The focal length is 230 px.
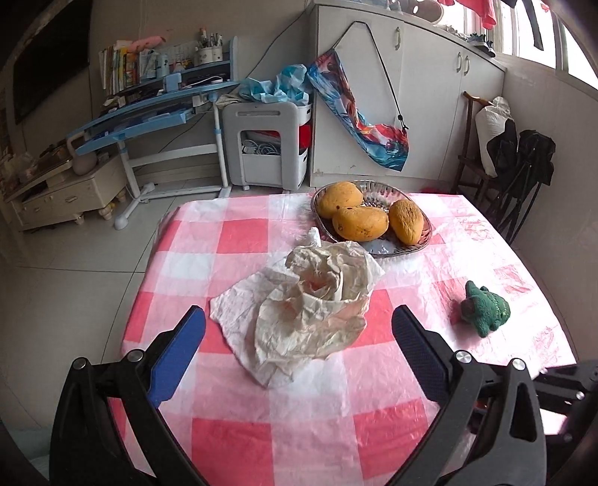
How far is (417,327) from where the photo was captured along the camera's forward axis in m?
0.08

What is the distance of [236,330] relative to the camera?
6.52 inches

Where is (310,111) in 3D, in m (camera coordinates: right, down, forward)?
(0.056, -0.575, 0.896)

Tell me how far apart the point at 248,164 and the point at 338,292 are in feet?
3.27

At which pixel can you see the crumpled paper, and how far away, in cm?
(310, 299), 14.5 cm

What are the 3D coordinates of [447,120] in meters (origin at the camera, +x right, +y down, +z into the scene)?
(0.801, -0.653, 0.909)

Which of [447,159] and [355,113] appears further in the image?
[447,159]

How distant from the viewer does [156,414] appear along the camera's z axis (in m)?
0.04

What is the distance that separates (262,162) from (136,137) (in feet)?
2.71

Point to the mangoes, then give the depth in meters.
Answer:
(359, 222), 0.225 meters

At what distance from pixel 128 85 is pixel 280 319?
4.463ft

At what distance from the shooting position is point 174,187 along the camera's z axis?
119.6 centimetres

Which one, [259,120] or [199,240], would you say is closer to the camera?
[199,240]

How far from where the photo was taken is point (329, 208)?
25.0 centimetres

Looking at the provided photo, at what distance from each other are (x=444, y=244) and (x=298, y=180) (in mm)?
854

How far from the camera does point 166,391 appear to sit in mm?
61

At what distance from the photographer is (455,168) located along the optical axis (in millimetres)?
1094

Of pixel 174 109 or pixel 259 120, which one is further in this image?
pixel 259 120

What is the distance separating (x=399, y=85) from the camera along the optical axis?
80.2 cm
